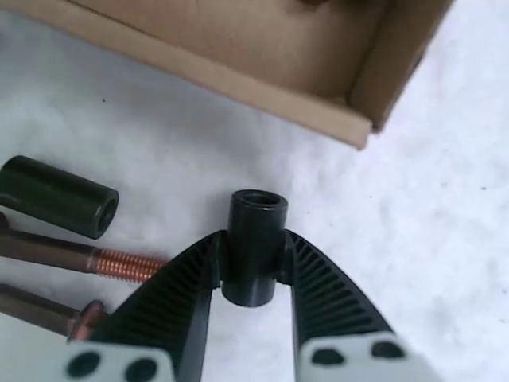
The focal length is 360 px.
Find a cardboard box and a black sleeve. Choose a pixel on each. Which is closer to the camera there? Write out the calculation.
Cardboard box: at (239, 83), depth ≈ 7.1 cm
Black sleeve: at (258, 211), depth ≈ 10.9 cm
Compare the depths: 7.1 < 10.9
Closer to the camera: cardboard box
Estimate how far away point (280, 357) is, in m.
0.143
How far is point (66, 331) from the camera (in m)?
0.125
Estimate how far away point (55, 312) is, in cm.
12.5
